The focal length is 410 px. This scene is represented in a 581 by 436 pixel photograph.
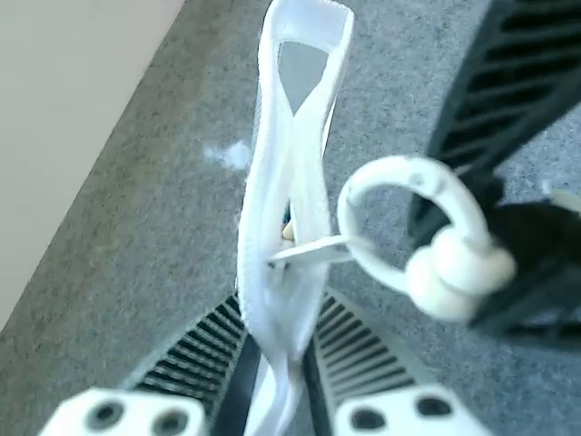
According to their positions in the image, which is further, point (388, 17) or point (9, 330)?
point (9, 330)

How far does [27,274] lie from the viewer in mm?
460

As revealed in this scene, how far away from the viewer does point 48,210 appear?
458 millimetres

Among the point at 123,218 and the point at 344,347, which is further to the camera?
the point at 123,218

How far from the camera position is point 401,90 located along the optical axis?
0.325 metres

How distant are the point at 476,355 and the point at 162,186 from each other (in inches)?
12.81

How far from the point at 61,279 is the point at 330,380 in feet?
1.455

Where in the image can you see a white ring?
(399, 213)

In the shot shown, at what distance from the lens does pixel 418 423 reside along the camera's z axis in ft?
0.227

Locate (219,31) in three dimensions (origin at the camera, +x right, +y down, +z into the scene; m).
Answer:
(-0.092, -0.213, 0.488)

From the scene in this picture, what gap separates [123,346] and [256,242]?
1.015 feet

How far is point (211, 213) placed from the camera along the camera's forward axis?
1.228ft

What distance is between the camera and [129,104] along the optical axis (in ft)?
1.699

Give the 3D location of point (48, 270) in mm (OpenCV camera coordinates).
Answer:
(-276, 66, 458)

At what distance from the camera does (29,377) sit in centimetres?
40.4

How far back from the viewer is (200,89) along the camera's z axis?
460 mm

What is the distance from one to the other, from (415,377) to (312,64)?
348 millimetres

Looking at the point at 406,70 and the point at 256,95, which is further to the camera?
the point at 256,95
